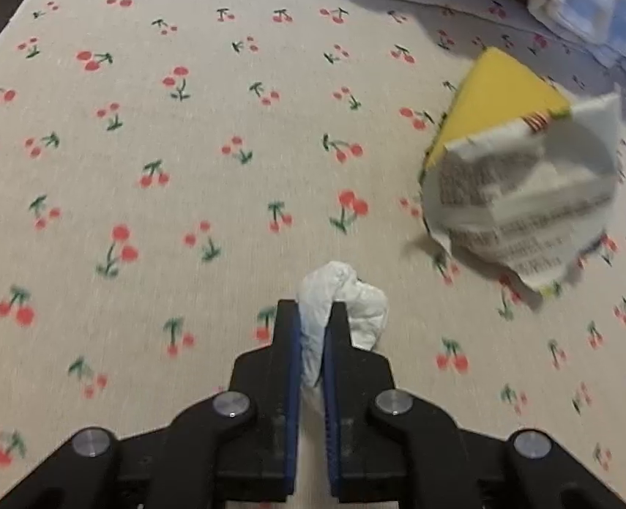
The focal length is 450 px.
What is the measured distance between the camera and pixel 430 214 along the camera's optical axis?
0.532 ft

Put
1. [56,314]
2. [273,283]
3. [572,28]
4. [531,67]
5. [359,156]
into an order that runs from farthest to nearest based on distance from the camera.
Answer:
[531,67], [572,28], [359,156], [273,283], [56,314]

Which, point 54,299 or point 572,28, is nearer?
point 54,299

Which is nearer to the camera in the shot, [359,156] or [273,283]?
[273,283]

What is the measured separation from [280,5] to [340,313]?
176mm

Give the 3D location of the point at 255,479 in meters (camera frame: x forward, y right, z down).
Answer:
(0.067, -0.009, 0.037)

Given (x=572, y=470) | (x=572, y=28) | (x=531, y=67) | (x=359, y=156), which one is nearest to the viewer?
(x=572, y=470)

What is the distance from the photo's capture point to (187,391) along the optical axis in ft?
0.43

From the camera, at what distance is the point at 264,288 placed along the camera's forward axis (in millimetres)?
151

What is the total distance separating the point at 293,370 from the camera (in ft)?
0.30

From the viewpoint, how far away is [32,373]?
117 mm

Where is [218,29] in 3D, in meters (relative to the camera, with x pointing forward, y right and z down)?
(0.193, -0.046, -0.106)

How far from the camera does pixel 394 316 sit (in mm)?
159

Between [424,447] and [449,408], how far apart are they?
0.290 ft

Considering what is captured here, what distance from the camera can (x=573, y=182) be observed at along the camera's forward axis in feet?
0.51

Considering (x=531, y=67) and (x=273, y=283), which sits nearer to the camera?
(x=273, y=283)

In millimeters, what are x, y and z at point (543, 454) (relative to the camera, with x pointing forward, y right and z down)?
(65, 39, 36)

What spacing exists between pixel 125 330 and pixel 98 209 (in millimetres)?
44

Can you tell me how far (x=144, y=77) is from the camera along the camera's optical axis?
0.560 feet

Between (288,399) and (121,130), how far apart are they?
126mm

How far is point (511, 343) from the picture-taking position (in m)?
0.17

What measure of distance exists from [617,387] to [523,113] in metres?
0.14

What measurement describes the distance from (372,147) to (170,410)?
0.13m
